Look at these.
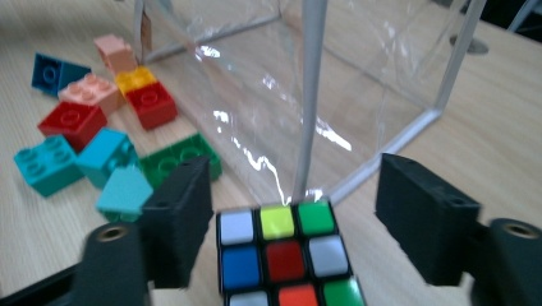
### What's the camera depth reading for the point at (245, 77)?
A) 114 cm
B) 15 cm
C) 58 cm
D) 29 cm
D) 29 cm

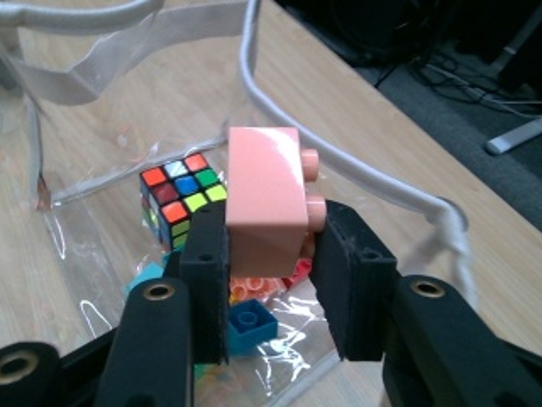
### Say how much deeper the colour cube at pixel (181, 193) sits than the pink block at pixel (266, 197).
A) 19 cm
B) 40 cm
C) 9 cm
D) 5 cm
A) 19 cm

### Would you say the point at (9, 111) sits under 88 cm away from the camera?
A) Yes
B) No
A) Yes

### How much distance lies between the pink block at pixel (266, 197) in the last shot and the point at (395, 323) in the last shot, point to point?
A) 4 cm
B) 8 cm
A) 4 cm

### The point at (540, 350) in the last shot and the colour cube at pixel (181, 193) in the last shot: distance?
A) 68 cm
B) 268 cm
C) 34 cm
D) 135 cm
C) 34 cm

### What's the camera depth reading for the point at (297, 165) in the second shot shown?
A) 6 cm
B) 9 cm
B) 9 cm

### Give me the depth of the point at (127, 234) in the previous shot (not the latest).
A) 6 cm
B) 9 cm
A) 6 cm

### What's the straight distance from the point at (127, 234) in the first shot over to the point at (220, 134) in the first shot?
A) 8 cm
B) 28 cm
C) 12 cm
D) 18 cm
D) 18 cm

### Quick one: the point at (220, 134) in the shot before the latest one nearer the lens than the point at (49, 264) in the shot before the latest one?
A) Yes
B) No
B) No

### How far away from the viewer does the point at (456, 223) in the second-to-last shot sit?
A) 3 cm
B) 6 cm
B) 6 cm

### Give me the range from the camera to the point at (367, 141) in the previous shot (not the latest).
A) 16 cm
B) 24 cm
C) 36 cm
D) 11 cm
B) 24 cm

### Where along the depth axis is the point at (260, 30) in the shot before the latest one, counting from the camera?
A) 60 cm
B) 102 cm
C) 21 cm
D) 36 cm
D) 36 cm

